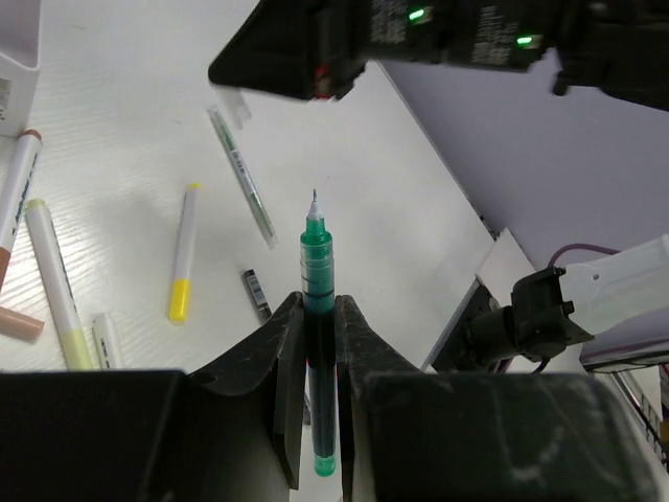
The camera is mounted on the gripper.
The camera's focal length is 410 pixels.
**Question:** Please give distance of the spot at [315, 81] from the green pen at [318, 256]. Reply in plain English.
**Answer:** Straight-line distance, the spot at [315, 81] to the green pen at [318, 256]: 16 cm.

**Question:** Please give distance of the spot at [434, 18] from the spot at [249, 270]. Reply in plain English.
**Answer:** Straight-line distance, the spot at [434, 18] to the spot at [249, 270]: 24 cm.

**Question:** Please give distance of the spot at [133, 207] from the spot at [263, 185]. Reply in plain English.
**Answer:** Straight-line distance, the spot at [133, 207] to the spot at [263, 185]: 13 cm.

**Question:** Which one is farther, camera-wise: the spot at [651, 253] or the green pen at [318, 256]? Answer in a sentence.
**Answer:** Comparing how far the spot at [651, 253] and the green pen at [318, 256] are from the camera, the farther is the spot at [651, 253].

**Question:** How do the spot at [434, 18] and the spot at [249, 270] compare, which is closer to the camera? Answer in a sentence.
**Answer:** Looking at the spot at [434, 18] and the spot at [249, 270], the camera sits closer to the spot at [434, 18].

**Question:** Okay, how far behind the spot at [315, 81] does the spot at [636, 258] sit? Answer in a sentence.
**Answer:** Relative to the camera, the spot at [636, 258] is deeper than the spot at [315, 81] by 14 cm.

**Question:** Does the spot at [263, 185] sit beyond the 83 cm mark from the camera?
**Answer:** No.

**Question:** depth from camera for the spot at [133, 207]
Answer in a sentence.
**Answer:** The distance between the lens and the spot at [133, 207] is 32 cm.

